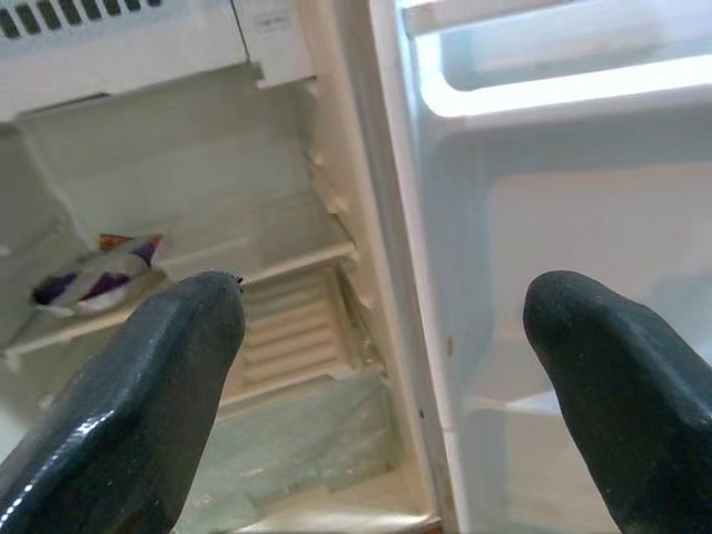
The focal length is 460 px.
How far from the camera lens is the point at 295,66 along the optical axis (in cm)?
40.9

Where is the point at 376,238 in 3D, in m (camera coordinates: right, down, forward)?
(0.016, -0.025, 0.398)

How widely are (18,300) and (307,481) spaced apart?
44.9 cm

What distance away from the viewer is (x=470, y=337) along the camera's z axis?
327mm

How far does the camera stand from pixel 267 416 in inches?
23.19

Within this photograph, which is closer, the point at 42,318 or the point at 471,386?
the point at 471,386

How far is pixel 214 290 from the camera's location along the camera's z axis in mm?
84

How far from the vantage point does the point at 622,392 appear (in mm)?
70

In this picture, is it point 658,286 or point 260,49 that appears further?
point 260,49

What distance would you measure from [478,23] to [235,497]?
0.668m

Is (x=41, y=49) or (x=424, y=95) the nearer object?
(x=424, y=95)

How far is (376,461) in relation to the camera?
0.692m

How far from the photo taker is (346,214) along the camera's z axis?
1.632 feet

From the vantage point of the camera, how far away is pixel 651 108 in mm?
197

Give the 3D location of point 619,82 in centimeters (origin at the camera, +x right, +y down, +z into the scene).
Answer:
(11.0, -7.8, 19.0)

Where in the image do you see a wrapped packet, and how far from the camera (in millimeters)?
(96, 274), 510 millimeters

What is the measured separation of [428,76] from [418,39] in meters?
0.017

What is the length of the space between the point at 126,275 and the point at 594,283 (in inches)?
20.08
